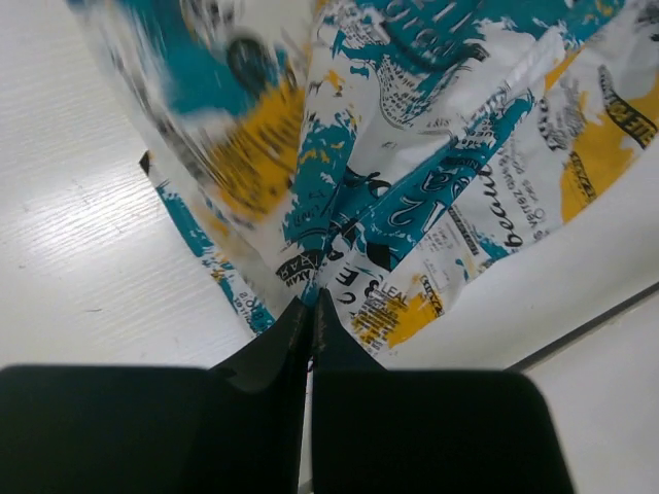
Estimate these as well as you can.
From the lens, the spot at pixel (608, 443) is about 48cm away.
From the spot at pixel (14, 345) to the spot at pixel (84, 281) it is 7cm.
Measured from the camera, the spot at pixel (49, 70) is 28cm away.
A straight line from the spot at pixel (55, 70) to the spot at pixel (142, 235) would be 13cm long.
